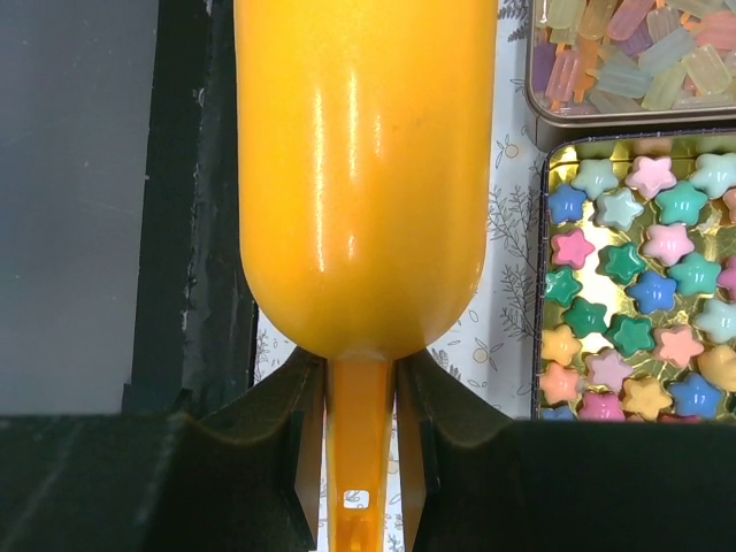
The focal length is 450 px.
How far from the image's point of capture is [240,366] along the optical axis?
0.353 m

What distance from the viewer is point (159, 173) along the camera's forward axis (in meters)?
0.383

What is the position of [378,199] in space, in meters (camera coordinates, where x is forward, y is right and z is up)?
(0.085, 0.002, 0.015)

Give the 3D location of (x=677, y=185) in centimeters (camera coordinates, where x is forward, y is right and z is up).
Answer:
(24.1, 16.7, 5.2)

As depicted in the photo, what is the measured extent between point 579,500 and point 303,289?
70mm

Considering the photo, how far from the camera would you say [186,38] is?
1.229 ft

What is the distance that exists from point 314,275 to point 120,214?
1.233 ft

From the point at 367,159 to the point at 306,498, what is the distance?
0.066 m

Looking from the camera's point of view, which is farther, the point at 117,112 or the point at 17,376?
the point at 17,376

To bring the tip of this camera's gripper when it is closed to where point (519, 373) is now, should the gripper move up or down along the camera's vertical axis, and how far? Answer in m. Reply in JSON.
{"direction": "down", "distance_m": 0.038}

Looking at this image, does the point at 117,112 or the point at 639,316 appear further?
the point at 117,112

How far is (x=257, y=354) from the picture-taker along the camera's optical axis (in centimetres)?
34.7

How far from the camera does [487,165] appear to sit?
0.100 m

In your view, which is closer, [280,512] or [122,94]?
[280,512]

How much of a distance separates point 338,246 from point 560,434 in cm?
6.1

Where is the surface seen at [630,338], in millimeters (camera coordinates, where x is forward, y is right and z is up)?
(241, 141, -31)

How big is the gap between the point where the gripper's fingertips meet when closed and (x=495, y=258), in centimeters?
16.5

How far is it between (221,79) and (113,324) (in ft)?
0.760

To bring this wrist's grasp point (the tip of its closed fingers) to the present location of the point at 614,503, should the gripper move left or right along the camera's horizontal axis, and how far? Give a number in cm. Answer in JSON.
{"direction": "right", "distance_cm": 1.8}

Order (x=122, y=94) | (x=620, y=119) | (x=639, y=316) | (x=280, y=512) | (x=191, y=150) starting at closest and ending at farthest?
(x=280, y=512)
(x=620, y=119)
(x=639, y=316)
(x=191, y=150)
(x=122, y=94)

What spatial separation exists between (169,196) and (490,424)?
1.216ft

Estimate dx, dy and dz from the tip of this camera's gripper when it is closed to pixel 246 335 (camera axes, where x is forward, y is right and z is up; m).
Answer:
(0.202, -0.093, -0.023)

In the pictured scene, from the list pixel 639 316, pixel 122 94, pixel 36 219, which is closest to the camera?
pixel 639 316

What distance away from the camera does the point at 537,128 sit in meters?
0.249

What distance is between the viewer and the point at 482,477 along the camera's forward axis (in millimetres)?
48

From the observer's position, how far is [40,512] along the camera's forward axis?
0.099 ft

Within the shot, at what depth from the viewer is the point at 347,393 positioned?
0.110 meters
